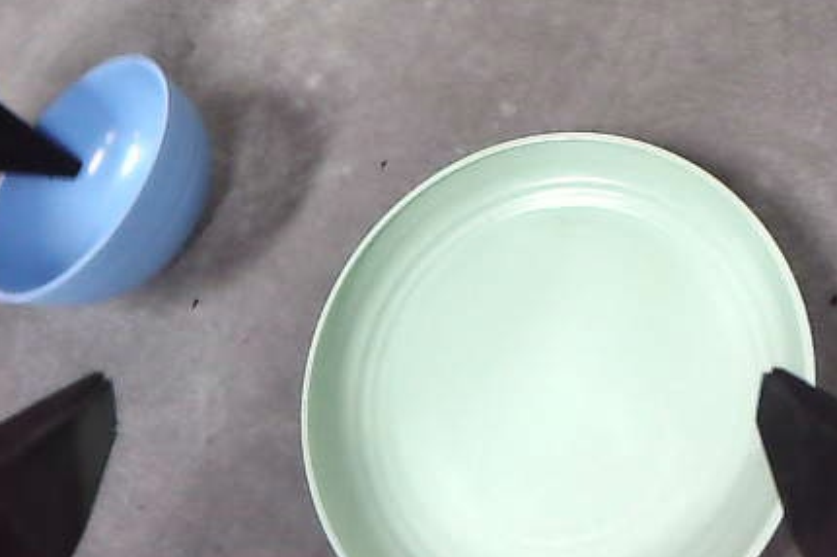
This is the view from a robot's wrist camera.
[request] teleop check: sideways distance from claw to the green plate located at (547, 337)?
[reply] 4.5 cm to the right.
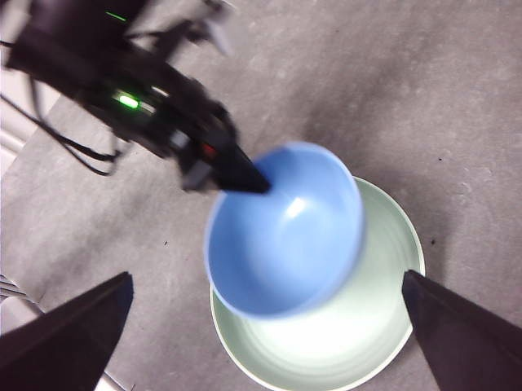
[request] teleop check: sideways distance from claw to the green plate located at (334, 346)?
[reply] 5.6 cm to the right.
